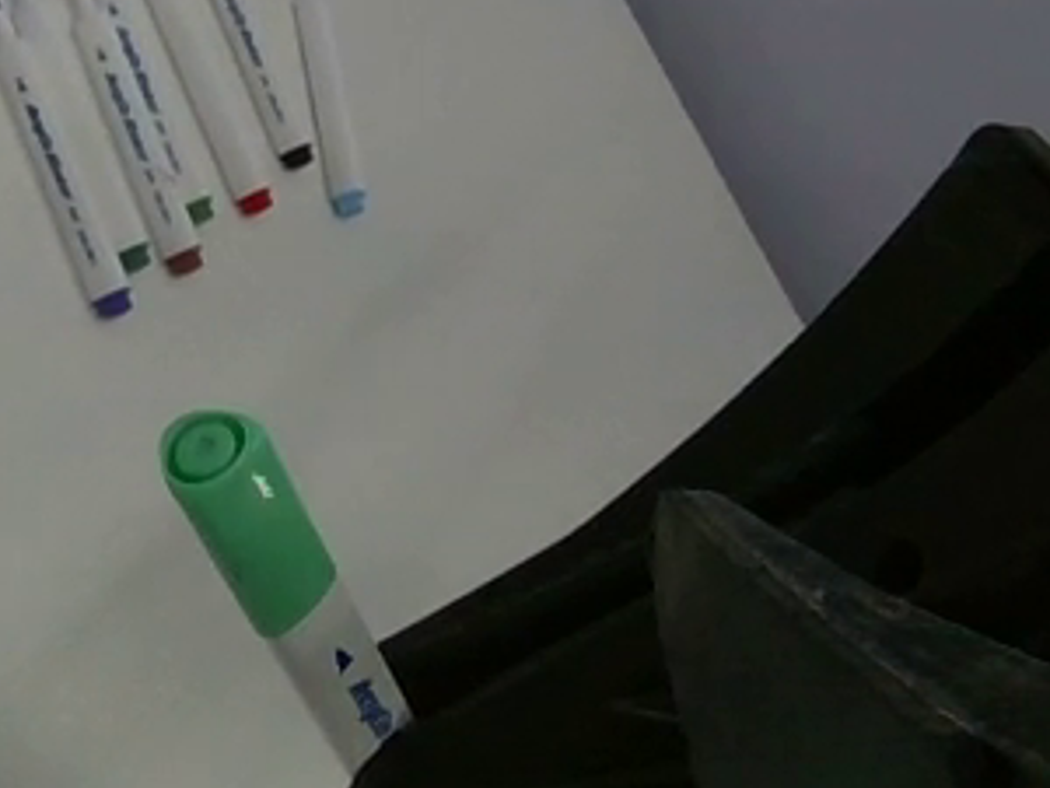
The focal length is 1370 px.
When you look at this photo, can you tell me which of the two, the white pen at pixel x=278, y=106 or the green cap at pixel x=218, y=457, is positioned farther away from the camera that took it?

white pen

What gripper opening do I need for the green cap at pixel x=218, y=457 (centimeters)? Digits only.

1.2

